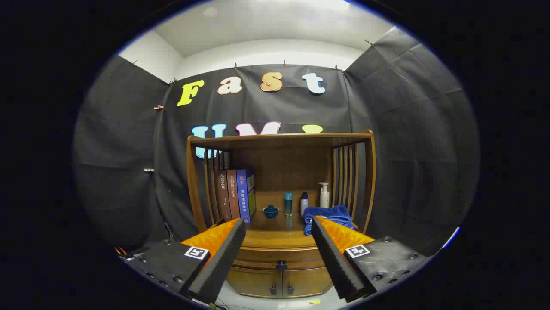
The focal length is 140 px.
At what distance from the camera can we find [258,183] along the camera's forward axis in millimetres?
709

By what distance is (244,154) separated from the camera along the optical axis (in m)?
0.718

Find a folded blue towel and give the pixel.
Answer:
[328,216]

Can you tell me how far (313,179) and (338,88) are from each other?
105.7 cm

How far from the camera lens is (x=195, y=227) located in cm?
106.2

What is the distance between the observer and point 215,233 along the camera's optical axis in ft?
0.333

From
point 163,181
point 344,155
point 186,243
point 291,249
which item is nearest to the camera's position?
point 186,243

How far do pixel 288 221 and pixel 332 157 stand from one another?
41.9 cm

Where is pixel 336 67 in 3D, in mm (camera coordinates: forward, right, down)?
(1116, 641, -1172)

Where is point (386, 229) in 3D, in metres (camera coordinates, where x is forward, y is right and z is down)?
(0.649, 0.766, 0.555)

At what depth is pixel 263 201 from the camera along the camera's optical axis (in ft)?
2.312

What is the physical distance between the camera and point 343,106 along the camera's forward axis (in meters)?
1.073

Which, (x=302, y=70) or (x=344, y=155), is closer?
(x=344, y=155)

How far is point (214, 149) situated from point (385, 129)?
1.082 m

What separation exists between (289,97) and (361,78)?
75.2cm

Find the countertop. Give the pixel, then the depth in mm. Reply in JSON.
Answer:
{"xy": [276, 237], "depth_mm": 429}

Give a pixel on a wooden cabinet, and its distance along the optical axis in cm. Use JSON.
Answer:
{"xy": [281, 181], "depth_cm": 70.4}

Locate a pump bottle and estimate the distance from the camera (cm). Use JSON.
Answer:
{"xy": [325, 195], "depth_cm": 60.3}

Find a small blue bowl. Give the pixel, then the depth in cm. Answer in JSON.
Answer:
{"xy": [270, 211], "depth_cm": 58.6}

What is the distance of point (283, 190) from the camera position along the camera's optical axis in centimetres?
70.2

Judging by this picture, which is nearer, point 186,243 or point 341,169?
point 186,243

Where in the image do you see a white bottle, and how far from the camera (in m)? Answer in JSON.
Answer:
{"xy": [304, 203], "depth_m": 0.593}

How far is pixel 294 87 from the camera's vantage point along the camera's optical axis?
1.103m
